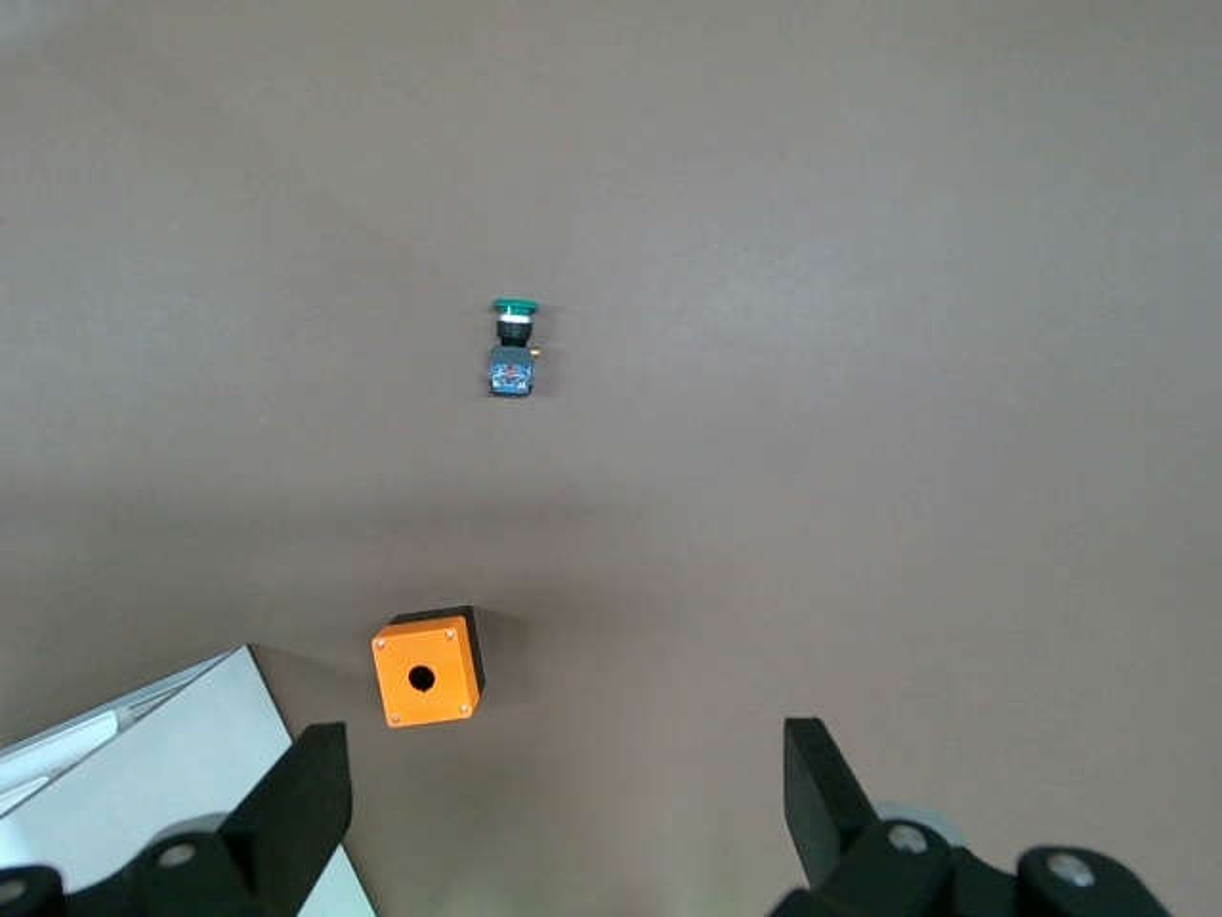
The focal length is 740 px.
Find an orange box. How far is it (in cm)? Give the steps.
Position in the image: (426, 654)
Endpoints: (419, 611), (437, 721)
Size in the image = √((437 − 419)² + (721 − 611)²) = 111 px
Real size ≈ 9.4 cm
Distance = focal length × real size ÷ size in the image = 740 × 9.4 ÷ 111 = 62.7 cm
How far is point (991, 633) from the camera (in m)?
0.65
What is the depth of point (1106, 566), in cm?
64.0
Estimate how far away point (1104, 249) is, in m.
0.61
